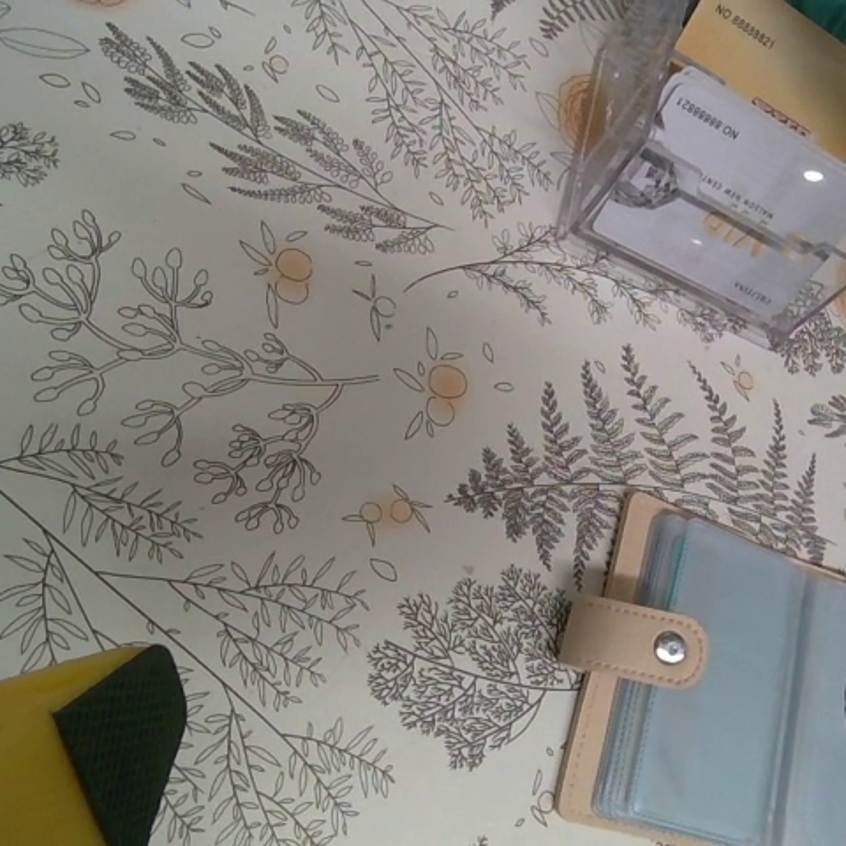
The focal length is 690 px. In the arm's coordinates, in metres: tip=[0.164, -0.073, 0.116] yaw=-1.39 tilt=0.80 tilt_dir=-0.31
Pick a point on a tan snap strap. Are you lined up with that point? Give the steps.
Tan snap strap: pixel (621, 638)
Going straight down, the gripper lands at: (338, 633)
Error right in the picture ~ 0.081 m
Error up in the picture ~ -0.004 m
Picture right, in the arm's axes = (cos(yaw), sin(yaw)) = (cos(-1.39), sin(-1.39)) = (0.180, -0.984)
Picture up, in the arm's axes = (-sin(yaw), cos(yaw)) = (0.984, 0.180)
Move = error right * picture right + error up * picture up = 0.081 * (0.180, -0.984) + (-0.004) * (0.984, 0.180) = (0.011, -0.080) m
New position = tip + move = (0.164, -0.073) + (0.011, -0.080) = (0.175, -0.153) m
Length of the move = sqrt(0.011**2 + (-0.080)**2) = 0.081 m
Lined up (within 0.02 m)? 0.081 >= 0.02, so no
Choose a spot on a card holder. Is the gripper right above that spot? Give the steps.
Card holder: pixel (718, 744)
Going straight down, the gripper lands at: (338, 633)
Error right in the picture ~ 0.123 m
Error up in the picture ~ -0.040 m
Picture right, in the arm's axes = (cos(yaw), sin(yaw)) = (cos(-1.39), sin(-1.39)) = (0.180, -0.984)
Picture up, in the arm's axes = (-sin(yaw), cos(yaw)) = (0.984, 0.180)
Move = error right * picture right + error up * picture up = 0.123 * (0.180, -0.984) + (-0.040) * (0.984, 0.180) = (-0.017, -0.128) m
New position = tip + move = (0.164, -0.073) + (-0.017, -0.128) = (0.147, -0.201) m
Length of the move = sqrt((-0.017)**2 + (-0.128)**2) = 0.129 m
Lined up (within 0.02 m)? 0.129 >= 0.02, so no
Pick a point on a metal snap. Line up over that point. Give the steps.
Metal snap: pixel (667, 644)
Going straight down, the gripper lands at: (338, 633)
Error right in the picture ~ 0.094 m
Error up in the picture ~ -0.006 m
Picture right, in the arm's axes = (cos(yaw), sin(yaw)) = (cos(-1.39), sin(-1.39)) = (0.180, -0.984)
Picture up, in the arm's axes = (-sin(yaw), cos(yaw)) = (0.984, 0.180)
Move = error right * picture right + error up * picture up = 0.094 * (0.180, -0.984) + (-0.006) * (0.984, 0.180) = (0.011, -0.094) m
New position = tip + move = (0.164, -0.073) + (0.011, -0.094) = (0.175, -0.167) m
Length of the move = sqrt(0.011**2 + (-0.094)**2) = 0.095 m
Lined up before the move (within 0.02 m)? 0.095 >= 0.02, so no
